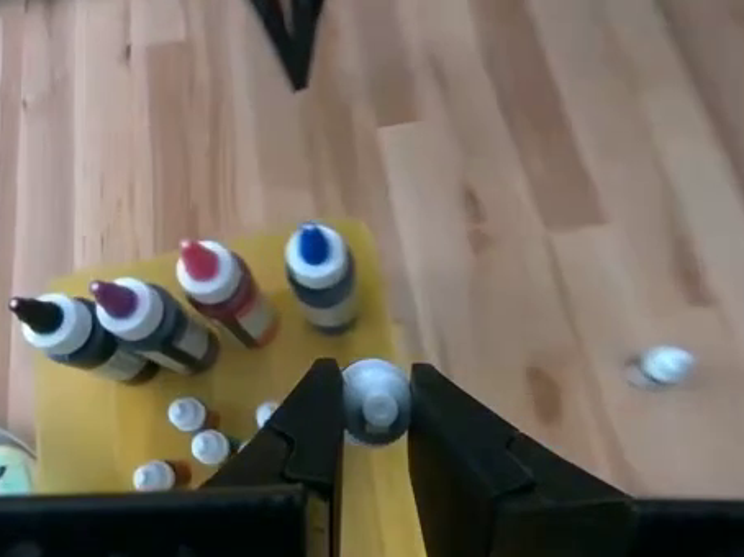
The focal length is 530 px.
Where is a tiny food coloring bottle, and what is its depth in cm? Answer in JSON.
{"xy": [141, 313], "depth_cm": 24.2}
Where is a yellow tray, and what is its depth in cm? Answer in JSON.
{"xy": [104, 431], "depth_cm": 32.3}
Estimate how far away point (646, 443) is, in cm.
29.8
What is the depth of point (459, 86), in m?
0.38
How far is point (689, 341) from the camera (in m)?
0.31
